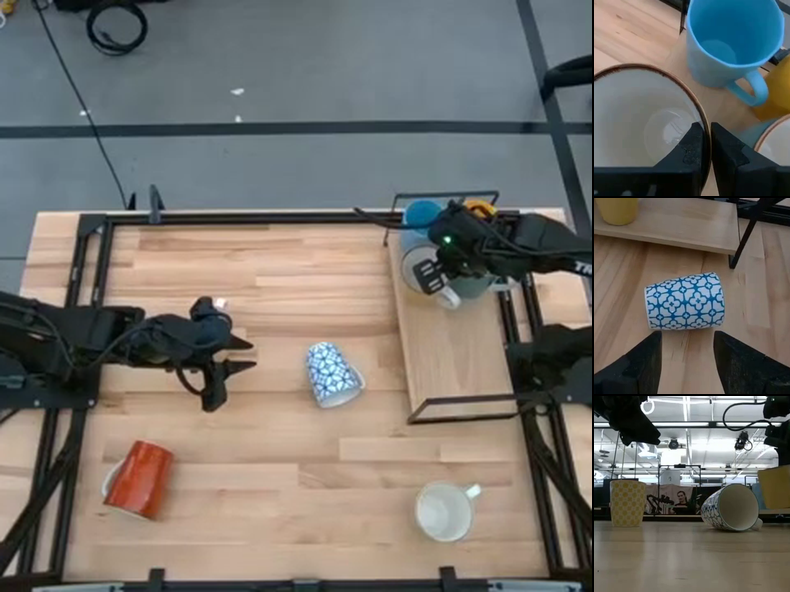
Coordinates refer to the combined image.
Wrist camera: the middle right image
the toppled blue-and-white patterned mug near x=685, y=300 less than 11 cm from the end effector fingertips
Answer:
nope
